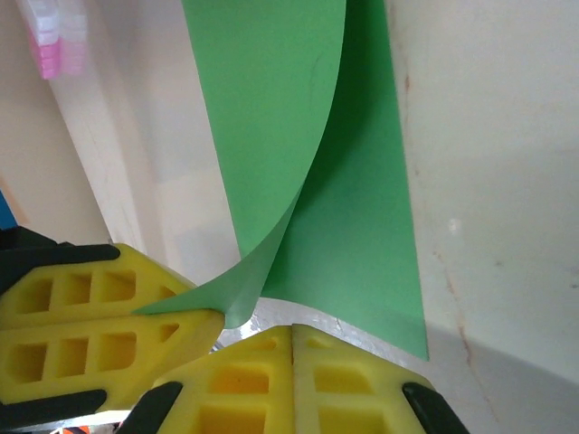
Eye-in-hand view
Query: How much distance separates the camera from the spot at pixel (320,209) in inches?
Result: 5.3
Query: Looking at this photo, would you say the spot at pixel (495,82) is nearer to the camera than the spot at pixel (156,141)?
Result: Yes.
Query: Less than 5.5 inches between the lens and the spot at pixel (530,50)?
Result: Yes.
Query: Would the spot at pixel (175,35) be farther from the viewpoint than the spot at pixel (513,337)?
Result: Yes.
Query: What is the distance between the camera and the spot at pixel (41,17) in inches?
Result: 13.6
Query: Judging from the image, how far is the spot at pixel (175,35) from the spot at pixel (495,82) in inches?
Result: 6.1
